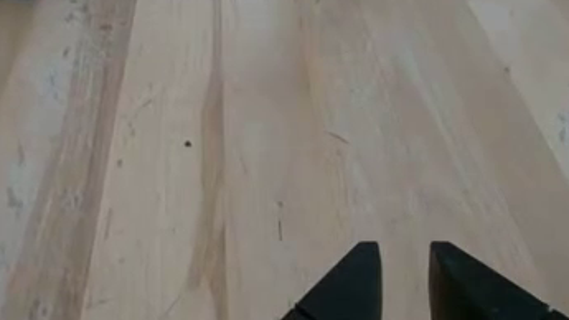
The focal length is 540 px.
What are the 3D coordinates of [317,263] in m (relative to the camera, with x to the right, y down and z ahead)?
(0.014, 0.042, 0.217)

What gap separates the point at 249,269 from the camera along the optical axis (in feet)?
0.690

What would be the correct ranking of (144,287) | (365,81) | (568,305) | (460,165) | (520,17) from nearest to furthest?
(144,287) → (568,305) → (460,165) → (365,81) → (520,17)

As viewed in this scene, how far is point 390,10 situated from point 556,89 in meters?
0.127

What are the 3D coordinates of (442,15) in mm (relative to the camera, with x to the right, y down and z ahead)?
(116, -106, 383)

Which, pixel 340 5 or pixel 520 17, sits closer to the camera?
pixel 340 5

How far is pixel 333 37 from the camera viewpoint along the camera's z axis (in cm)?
33.5

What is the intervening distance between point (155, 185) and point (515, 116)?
21.5 cm

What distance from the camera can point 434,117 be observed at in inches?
11.76

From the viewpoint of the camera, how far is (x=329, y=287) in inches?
3.18

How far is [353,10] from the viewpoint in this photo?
0.362m

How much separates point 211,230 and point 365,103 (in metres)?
0.121

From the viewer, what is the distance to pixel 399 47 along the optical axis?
342mm

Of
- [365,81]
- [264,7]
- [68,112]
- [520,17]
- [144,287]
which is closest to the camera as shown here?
[144,287]

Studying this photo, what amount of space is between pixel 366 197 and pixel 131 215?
102mm

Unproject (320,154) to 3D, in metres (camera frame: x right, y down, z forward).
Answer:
(0.018, -0.003, 0.261)

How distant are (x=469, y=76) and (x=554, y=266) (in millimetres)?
142

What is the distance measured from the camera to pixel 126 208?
0.723 ft

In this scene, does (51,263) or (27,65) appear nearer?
(51,263)

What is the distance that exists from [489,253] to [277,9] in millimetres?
201

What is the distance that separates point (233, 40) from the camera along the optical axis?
31.1 centimetres

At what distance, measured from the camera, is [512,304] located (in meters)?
0.072
